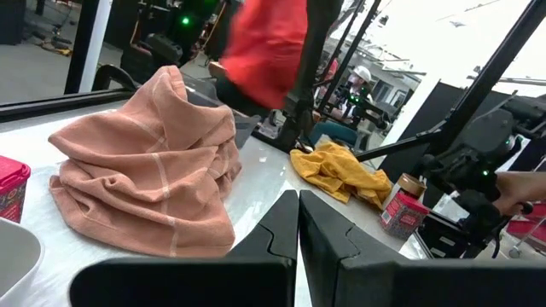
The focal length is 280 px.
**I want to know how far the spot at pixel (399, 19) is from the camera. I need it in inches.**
157.5 in

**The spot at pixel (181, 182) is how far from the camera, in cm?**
31.4 cm

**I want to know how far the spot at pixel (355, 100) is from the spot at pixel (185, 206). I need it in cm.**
191.4 cm

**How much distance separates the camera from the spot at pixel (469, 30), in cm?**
386.3 cm

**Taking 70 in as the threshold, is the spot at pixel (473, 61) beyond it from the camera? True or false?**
true

